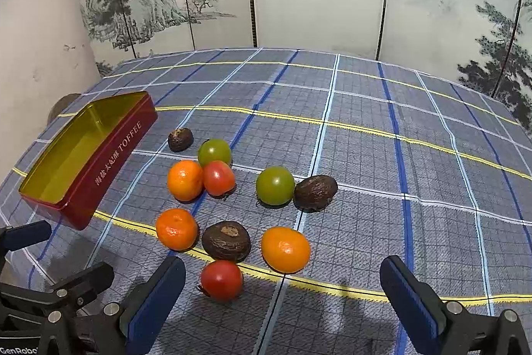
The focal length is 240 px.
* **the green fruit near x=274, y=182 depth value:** 210 mm
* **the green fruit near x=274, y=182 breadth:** 35 mm
